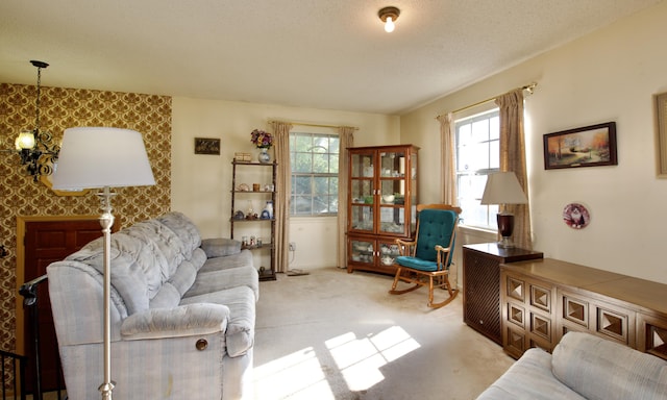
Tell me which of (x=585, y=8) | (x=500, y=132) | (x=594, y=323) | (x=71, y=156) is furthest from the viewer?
(x=500, y=132)

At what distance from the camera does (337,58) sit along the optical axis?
300 cm

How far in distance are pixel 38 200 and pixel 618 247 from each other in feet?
19.6

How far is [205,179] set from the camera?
4.43 m

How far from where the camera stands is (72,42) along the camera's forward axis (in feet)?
8.77

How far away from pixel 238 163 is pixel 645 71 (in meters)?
4.03

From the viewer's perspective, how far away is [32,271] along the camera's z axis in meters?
3.80

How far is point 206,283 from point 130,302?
0.98m

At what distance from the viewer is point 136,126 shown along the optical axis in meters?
4.10

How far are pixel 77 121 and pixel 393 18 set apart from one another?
4069mm

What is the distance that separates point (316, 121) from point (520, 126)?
9.50 feet

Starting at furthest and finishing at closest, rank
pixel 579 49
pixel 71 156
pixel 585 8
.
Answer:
pixel 579 49, pixel 585 8, pixel 71 156

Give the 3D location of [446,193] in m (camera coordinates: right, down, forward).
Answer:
(1.46, -0.09, 3.95)

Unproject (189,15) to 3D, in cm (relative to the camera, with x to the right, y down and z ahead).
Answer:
(-106, -136, 226)

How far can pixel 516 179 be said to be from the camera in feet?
8.93

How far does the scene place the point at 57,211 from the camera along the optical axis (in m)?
3.83

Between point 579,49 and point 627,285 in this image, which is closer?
point 627,285

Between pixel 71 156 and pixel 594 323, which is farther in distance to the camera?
pixel 594 323

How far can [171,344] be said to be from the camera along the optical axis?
5.24 feet

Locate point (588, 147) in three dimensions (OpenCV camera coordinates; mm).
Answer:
(2037, -421, 2455)

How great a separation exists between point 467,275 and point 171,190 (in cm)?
387

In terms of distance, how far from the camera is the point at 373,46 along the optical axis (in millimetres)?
2738

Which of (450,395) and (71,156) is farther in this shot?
(450,395)
